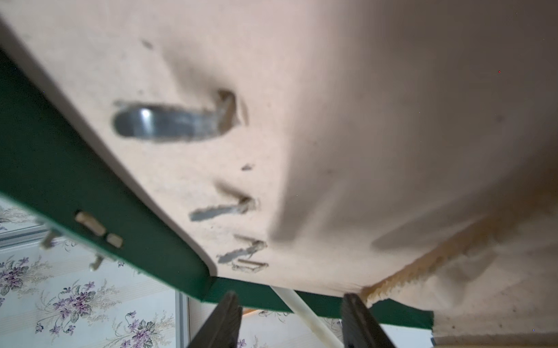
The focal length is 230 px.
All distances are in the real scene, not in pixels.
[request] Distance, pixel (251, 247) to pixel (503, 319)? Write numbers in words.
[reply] Five inches.
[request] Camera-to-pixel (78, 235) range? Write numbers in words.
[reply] Three inches.
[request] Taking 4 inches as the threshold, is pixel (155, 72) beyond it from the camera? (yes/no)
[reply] No.
